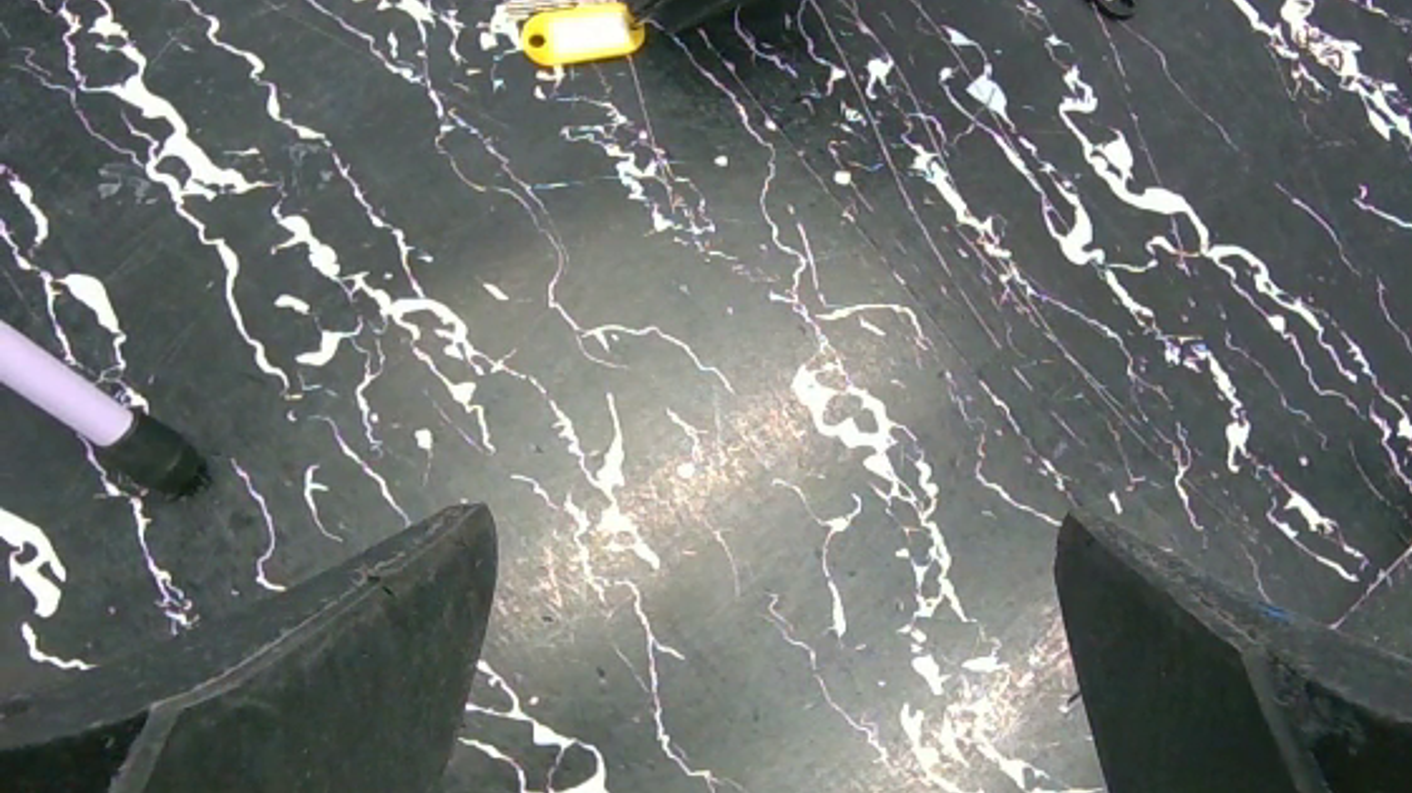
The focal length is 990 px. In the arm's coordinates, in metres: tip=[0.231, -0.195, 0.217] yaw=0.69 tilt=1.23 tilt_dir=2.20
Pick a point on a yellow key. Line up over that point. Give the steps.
Yellow key: at (580, 33)
Going straight down, the gripper lands at: (673, 663)
Offset right in the picture ≈ -0.051 m
Offset up in the picture ≈ 0.242 m
Picture right, in the arm's axes = (cos(yaw), sin(yaw)) = (cos(0.69), sin(0.69)) = (0.771, 0.637)
Picture up, in the arm's axes = (-sin(yaw), cos(yaw)) = (-0.637, 0.771)
Move = offset right · picture right + offset up · picture up = -0.051 · (0.771, 0.637) + 0.242 · (-0.637, 0.771) = (-0.193, 0.154) m
Goal = tip + move = (0.231, -0.195) + (-0.193, 0.154) = (0.038, -0.041) m
Length of the move = √((-0.193)² + 0.154²) = 0.247 m
Lined up before moving (within 0.02 m)? 0.247 ≥ 0.02, so no
